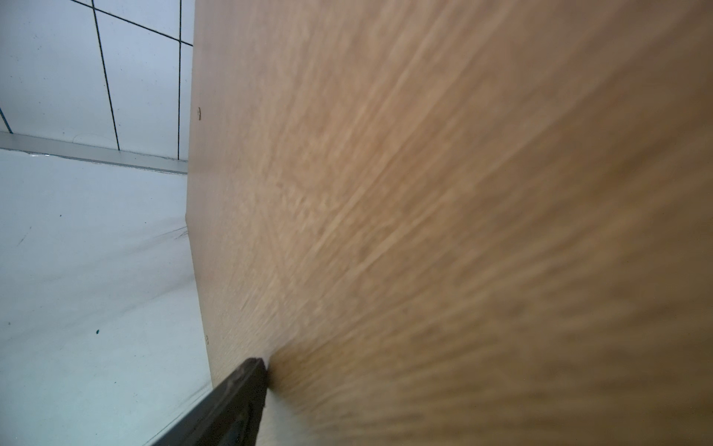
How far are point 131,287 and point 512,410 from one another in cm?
31.0

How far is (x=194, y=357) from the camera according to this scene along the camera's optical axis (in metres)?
0.228

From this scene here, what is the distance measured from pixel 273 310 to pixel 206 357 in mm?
202

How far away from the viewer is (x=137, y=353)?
0.210m

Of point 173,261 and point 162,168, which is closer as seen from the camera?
point 173,261

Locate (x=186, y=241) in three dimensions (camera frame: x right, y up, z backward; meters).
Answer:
(-0.199, -0.018, -0.276)

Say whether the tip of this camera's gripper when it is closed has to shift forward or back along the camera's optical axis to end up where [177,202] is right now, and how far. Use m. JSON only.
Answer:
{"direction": "forward", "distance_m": 0.199}

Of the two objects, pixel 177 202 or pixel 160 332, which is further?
pixel 177 202

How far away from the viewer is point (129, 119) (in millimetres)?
284

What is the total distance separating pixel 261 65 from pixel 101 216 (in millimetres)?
294

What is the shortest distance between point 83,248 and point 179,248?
71 mm

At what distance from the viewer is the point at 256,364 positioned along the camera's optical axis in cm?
9.2

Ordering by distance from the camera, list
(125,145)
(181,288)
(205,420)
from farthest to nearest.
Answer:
(125,145)
(181,288)
(205,420)

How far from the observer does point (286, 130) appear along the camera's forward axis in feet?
0.209

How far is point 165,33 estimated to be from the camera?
0.776 ft

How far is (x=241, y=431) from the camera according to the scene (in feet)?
0.271

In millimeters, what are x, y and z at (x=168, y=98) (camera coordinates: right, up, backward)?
(-223, 133, -282)

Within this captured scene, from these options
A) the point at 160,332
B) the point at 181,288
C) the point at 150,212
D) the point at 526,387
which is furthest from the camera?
the point at 150,212

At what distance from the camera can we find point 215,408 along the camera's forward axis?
0.070m

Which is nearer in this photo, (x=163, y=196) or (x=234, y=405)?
(x=234, y=405)

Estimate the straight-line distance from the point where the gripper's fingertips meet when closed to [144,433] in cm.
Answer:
21.8

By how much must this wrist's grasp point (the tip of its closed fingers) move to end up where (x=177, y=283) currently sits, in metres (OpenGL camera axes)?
(-0.190, -0.006, -0.156)

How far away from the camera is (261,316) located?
4.01 inches

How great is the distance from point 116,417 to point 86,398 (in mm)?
25

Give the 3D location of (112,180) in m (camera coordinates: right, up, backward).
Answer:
(-0.275, 0.044, -0.271)

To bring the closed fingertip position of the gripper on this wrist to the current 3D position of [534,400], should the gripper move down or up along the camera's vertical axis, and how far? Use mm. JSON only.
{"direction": "up", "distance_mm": 29}

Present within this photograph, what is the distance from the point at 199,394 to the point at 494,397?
0.270 meters
